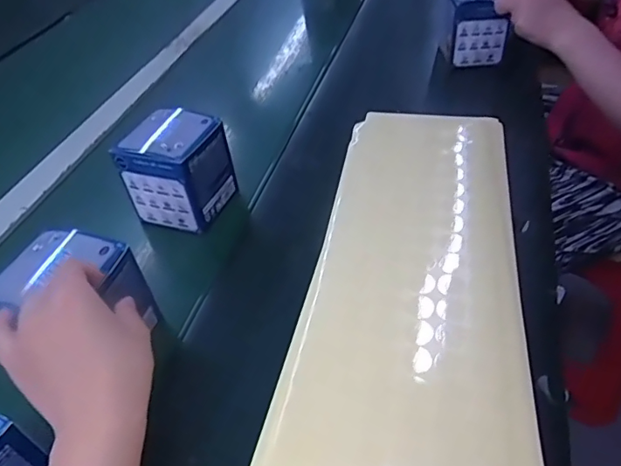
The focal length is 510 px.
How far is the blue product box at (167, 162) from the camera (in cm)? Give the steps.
Edge pixels: (117, 168), (234, 169)
True span ~ 12.3 cm
Apparent span = sqrt((234 - 117)**2 + (169 - 168)**2) = 117 px
Depth = focal length * true span / apparent span = 510 * 12.3 / 117 = 53.6 cm
